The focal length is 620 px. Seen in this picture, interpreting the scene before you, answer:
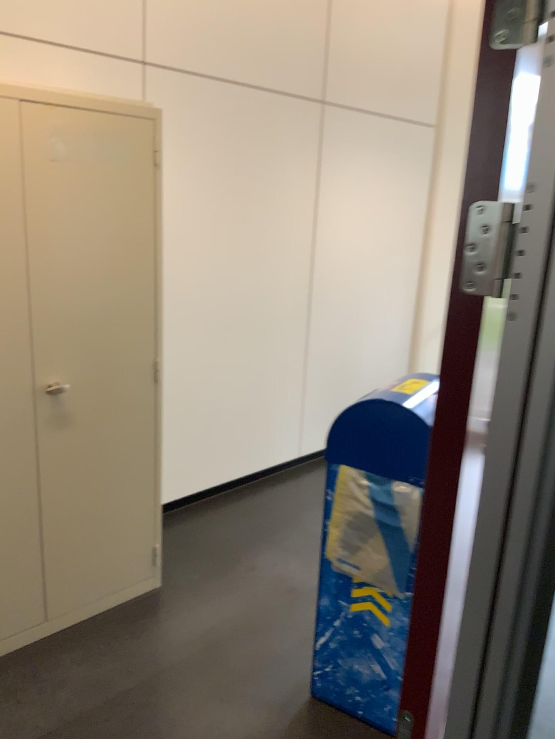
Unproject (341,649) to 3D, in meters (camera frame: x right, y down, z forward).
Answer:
(0.21, 0.92, 1.99)

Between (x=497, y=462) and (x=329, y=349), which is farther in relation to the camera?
(x=329, y=349)

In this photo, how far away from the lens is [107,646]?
7.37 ft

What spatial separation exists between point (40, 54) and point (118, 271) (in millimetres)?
872

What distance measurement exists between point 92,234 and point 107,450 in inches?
31.5

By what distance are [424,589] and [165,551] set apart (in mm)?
2111

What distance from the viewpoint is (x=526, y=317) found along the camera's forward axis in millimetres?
779

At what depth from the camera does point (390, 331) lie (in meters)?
4.21

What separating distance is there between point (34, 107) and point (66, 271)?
51cm

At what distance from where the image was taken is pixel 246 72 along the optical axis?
2992mm

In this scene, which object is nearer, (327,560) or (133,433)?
(327,560)

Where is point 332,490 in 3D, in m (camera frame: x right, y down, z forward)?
(0.17, 0.39, 1.89)

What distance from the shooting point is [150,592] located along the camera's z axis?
2.55 m

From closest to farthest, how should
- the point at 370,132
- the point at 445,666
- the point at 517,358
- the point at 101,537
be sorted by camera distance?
the point at 517,358 < the point at 445,666 < the point at 101,537 < the point at 370,132

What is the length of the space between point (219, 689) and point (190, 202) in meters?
2.00

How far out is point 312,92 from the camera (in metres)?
3.30

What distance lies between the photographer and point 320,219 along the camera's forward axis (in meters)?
3.58

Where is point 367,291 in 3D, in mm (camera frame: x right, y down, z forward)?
(582, -448, 3982)

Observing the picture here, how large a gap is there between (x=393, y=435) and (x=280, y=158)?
1.99 m

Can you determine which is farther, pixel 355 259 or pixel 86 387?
pixel 355 259

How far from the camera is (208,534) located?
3037mm

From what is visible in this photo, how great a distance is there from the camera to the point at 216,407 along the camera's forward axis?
3309mm

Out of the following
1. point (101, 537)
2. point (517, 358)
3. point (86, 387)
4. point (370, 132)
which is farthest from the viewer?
point (370, 132)
